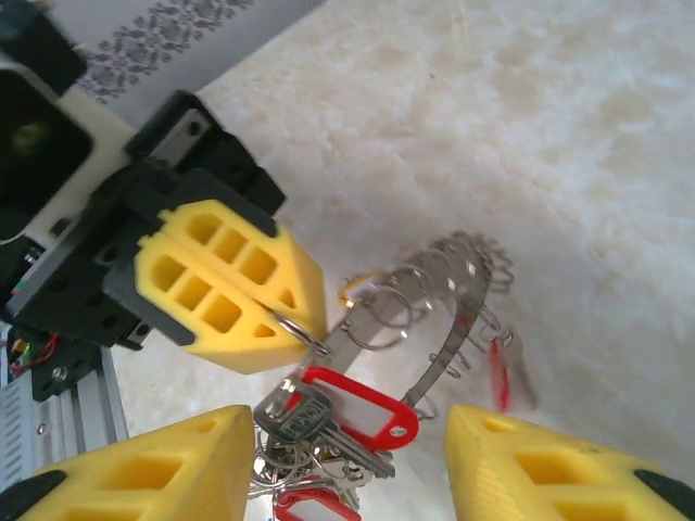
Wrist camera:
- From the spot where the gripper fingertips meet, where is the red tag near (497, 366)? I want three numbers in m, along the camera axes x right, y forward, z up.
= (0.098, 0.186, -0.031)
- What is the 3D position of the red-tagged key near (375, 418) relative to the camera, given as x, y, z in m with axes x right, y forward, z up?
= (0.009, 0.138, -0.049)
